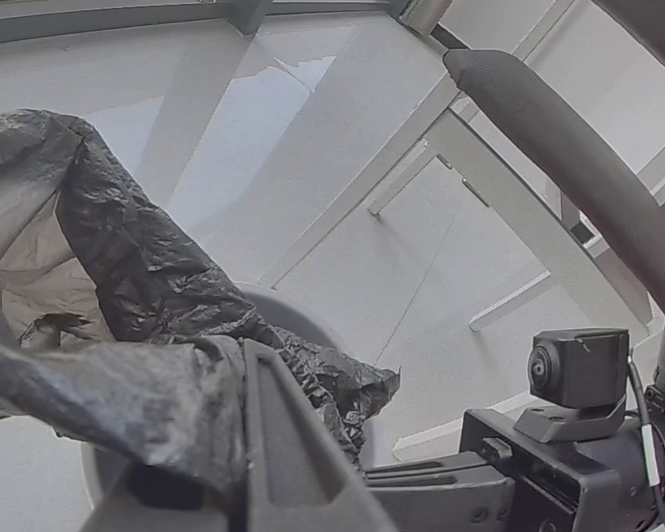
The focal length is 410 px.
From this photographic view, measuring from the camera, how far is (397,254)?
877mm

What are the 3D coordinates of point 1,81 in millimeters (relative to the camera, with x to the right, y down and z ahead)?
(-548, -280, 487)

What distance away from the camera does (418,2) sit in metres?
1.92

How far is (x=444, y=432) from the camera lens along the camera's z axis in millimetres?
564

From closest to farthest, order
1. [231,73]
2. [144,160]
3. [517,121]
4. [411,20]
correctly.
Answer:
[517,121] → [144,160] → [231,73] → [411,20]

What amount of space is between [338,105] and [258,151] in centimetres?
39.4

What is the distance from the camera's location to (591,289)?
370 millimetres

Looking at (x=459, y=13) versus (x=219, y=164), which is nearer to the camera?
(x=219, y=164)

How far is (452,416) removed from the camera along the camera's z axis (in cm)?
74.3

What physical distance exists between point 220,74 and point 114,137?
36.4 cm

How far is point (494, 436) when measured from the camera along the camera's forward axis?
0.17 meters

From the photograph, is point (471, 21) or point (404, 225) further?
point (471, 21)

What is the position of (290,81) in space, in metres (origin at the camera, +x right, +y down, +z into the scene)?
(-0.098, -0.475, 0.997)

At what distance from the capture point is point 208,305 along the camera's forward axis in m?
0.14

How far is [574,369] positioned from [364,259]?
0.66 metres

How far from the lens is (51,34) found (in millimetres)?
586

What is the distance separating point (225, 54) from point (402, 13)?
1.55 meters

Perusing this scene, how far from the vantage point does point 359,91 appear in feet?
3.94

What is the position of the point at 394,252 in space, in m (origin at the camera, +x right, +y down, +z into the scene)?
(0.127, -0.025, 0.874)

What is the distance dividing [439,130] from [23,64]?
700mm

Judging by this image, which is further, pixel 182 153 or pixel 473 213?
pixel 473 213

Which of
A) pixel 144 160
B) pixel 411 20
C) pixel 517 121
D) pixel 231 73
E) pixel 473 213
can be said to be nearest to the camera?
pixel 517 121

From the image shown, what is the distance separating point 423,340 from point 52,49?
90.1 cm
